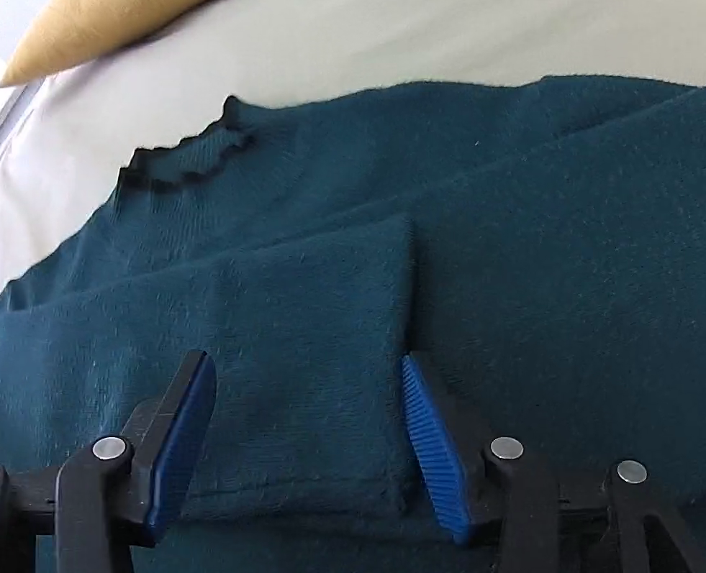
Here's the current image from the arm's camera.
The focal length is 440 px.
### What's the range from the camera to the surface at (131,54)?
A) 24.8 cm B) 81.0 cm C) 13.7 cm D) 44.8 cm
D

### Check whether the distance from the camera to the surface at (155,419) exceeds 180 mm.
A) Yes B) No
B

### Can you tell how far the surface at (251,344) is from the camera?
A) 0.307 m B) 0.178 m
B

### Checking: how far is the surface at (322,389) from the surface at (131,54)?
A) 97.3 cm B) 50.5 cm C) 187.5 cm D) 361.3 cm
B

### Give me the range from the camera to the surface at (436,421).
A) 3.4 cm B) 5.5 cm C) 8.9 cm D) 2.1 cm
C

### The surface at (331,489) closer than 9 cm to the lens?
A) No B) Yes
A

